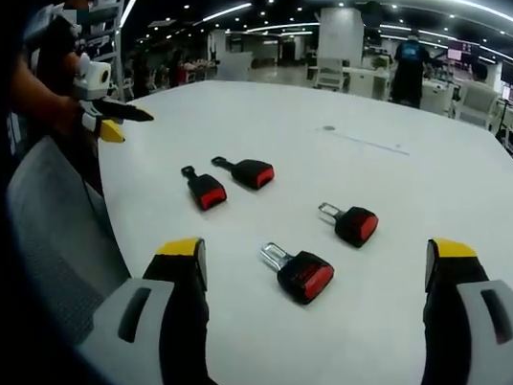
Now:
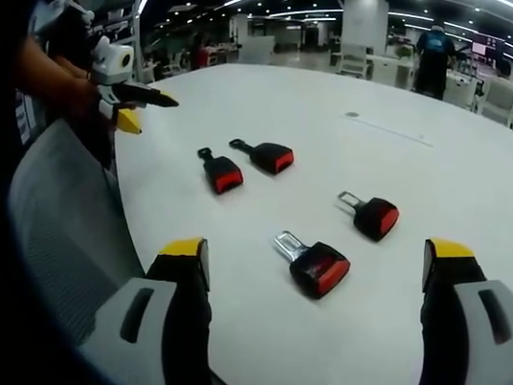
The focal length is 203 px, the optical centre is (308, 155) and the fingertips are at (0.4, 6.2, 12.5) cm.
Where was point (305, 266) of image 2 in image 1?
[291, 274]
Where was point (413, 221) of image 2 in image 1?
[393, 226]
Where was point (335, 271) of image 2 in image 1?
[320, 277]
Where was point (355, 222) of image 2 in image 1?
[336, 231]
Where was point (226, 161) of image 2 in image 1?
[209, 178]
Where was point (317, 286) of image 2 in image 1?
[304, 292]
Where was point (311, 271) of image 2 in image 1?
[297, 278]
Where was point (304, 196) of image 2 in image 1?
[286, 209]
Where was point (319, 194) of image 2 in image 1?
[299, 207]
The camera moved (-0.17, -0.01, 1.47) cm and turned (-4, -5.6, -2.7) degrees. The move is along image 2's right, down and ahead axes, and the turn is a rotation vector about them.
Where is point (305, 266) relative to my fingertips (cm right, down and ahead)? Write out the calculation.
Same point in image 1: (291, 274)
Lens distortion: too large to triangulate
Depth by eye ≈ 18.1 cm
Right of the camera ≈ -0.3 cm
Down from the camera ≈ 11.2 cm
From the fingertips = (right, down, depth) − fingertips = (-0.3, 11.2, 18.1) − (0.4, 6.2, 12.5) = (-0.7, 5.0, 5.6) cm
If I closed now, would that point be between the fingertips? no
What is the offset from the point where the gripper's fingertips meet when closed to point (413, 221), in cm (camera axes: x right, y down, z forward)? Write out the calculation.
Same point in image 1: (393, 226)
Lens distortion: too large to triangulate
Depth by eye ≈ 26.8 cm
Right of the camera ≈ 16.1 cm
Down from the camera ≈ 10.2 cm
From the fingertips = (right, down, depth) − fingertips = (16.1, 10.2, 26.8) − (0.4, 6.2, 12.5) = (15.7, 4.0, 14.3) cm
If I closed now, would that point be between the fingertips? no
